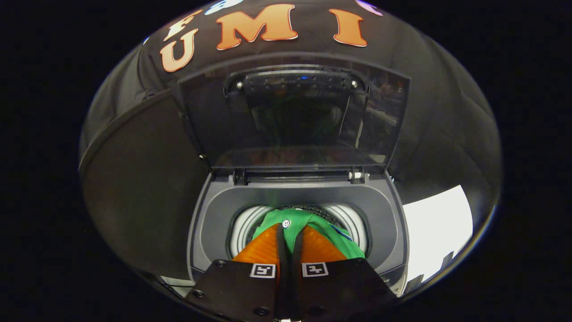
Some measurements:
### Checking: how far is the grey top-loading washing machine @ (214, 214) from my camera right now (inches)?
9.1 in.

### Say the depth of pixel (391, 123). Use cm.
It's about 19.6 cm away.

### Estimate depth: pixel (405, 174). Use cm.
Maybe 86.1 cm.

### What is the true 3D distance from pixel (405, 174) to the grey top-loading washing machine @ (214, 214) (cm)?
Somewhere around 120.5 cm.

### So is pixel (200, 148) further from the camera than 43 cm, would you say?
no

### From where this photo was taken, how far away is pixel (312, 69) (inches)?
About 6.0 in from the camera.

